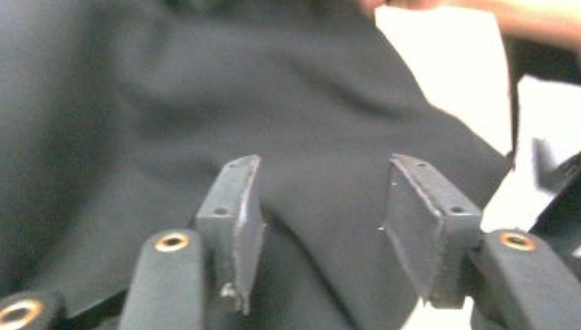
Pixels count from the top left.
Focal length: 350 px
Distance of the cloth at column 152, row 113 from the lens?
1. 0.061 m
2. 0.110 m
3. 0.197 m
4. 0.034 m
3
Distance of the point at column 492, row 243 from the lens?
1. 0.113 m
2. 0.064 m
2
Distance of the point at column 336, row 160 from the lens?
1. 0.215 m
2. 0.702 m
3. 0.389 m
1
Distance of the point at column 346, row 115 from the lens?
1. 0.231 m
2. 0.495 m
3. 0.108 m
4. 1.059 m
1
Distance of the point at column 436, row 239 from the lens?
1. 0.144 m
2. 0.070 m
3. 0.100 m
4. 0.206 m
2
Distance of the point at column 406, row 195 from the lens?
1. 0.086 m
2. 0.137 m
1
